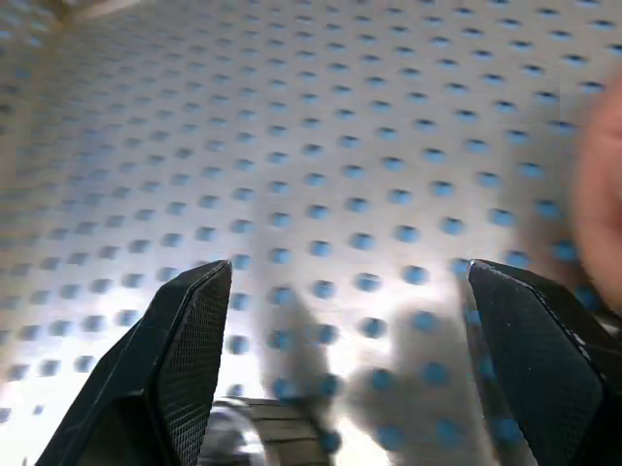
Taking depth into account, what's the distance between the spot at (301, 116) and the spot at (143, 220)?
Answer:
8.4 cm.
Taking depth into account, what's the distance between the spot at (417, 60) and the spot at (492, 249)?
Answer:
9.4 cm.
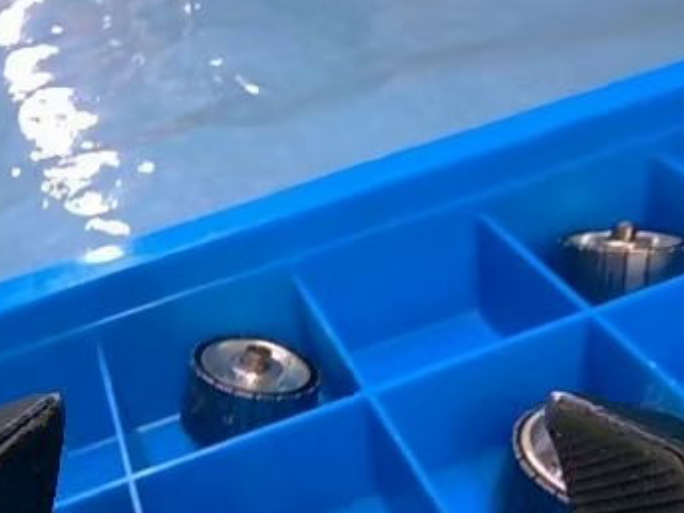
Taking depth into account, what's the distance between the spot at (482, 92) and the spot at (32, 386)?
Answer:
25.2 cm.
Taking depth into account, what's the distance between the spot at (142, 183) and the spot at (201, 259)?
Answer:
16.2 cm.
